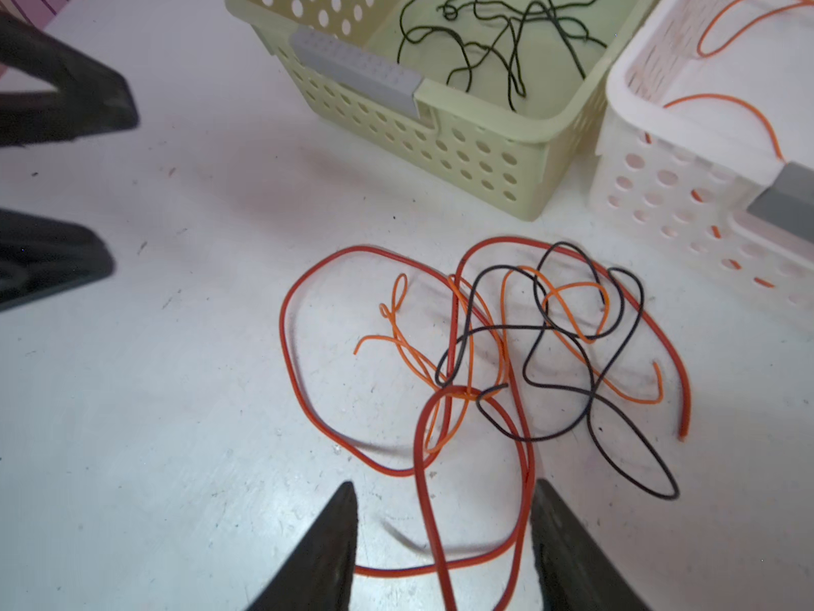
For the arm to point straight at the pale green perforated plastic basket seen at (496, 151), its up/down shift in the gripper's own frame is 7 centimeters up.
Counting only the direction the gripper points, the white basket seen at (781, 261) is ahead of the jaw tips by 7 centimeters.
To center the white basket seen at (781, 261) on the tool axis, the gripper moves 14 centimeters right and 4 centimeters up.
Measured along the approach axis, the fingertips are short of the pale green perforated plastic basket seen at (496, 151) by 11 centimeters.
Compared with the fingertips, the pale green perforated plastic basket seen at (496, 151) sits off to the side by 3 centimeters right.
